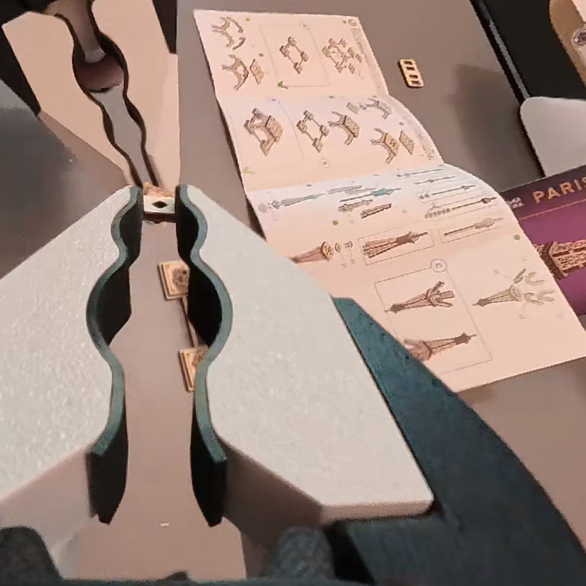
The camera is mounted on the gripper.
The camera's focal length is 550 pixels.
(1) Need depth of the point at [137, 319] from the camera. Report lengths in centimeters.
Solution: 33.8 cm.
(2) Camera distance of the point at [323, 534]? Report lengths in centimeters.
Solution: 6.7 cm.
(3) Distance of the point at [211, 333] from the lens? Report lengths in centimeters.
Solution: 10.3 cm.
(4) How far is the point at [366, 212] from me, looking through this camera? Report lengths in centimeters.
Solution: 40.4 cm.
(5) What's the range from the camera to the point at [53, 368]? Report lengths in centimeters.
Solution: 7.6 cm.
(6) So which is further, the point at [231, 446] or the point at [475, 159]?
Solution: The point at [475, 159].
